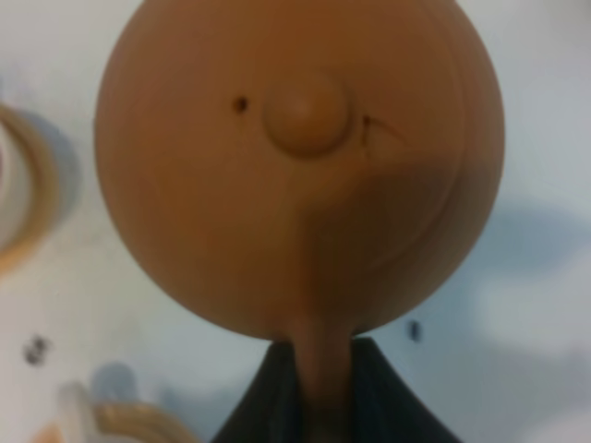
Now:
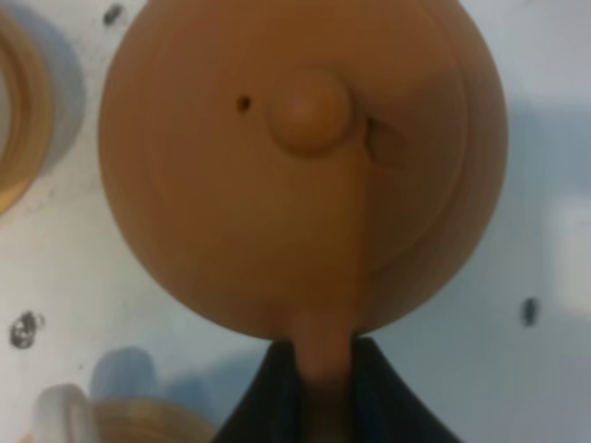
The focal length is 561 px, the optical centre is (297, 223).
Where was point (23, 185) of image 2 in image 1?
[36, 242]
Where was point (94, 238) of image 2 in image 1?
[89, 279]
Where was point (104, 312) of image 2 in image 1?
[98, 334]
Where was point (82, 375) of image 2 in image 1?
[81, 383]
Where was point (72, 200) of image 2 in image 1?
[72, 252]
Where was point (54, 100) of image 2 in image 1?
[59, 180]
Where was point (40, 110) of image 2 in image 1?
[49, 188]
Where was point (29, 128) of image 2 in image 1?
[41, 201]
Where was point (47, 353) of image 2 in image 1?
[54, 368]
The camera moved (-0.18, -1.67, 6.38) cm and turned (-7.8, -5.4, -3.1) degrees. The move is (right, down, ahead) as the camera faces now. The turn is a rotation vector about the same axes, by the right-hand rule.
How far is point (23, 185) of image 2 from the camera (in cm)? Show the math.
Match in image 1: (36, 242)
Lens distortion: small
Corrected for the turn = (36, 242) rotated by (7.8, 5.4, 3.1) degrees = (98, 154)
Parallax in x = 98 - 23 = 75 px
Pixels from centre = 98 - 297 = -199 px
Depth = (focal length * move right - pixels from centre * move ahead) / parallax = (561 * (-0.18) - (-199) * 6.38) / 75 = (-100.98 - (-1269.62)) / 75 = 1168.64 / 75 = 15.6 cm
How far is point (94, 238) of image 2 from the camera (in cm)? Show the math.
Match in image 1: (89, 279)
Lens distortion: small
Corrected for the turn = (89, 279) rotated by (7.8, 5.4, 3.1) degrees = (147, 192)
Parallax in x = 147 - 94 = 53 px
Pixels from centre = 147 - 297 = -150 px
Depth = (focal length * move right - pixels from centre * move ahead) / parallax = (561 * (-0.18) - (-150) * 6.38) / 53 = (-100.98 - (-957)) / 53 = 856.02 / 53 = 16.2 cm
